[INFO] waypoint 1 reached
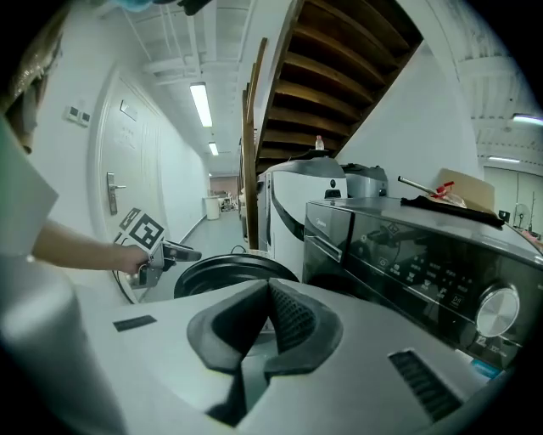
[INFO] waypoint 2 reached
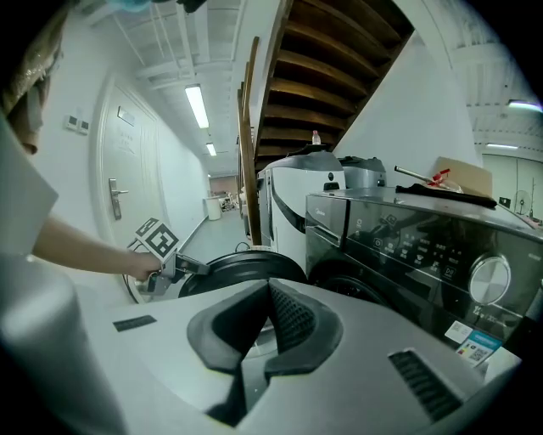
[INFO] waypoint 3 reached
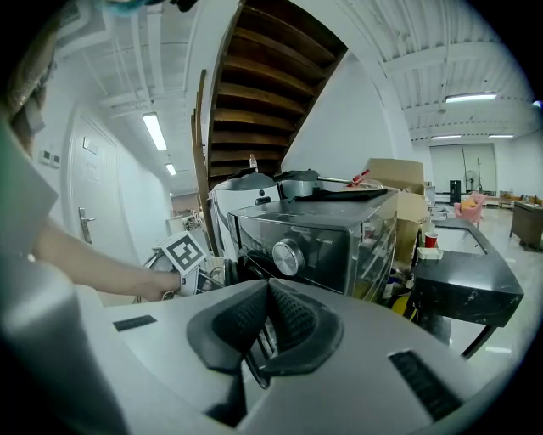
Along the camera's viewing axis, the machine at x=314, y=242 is 0.18 meters out.
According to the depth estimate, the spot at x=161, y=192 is 3.16 meters from the camera.
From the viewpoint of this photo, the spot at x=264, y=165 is 2.17 meters away.
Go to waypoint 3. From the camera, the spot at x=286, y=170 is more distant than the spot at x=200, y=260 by 1.86 meters.
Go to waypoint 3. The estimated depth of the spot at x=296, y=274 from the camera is 0.21 meters.
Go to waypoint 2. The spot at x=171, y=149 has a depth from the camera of 1.88 meters.
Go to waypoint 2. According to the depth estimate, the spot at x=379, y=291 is 0.20 meters from the camera.
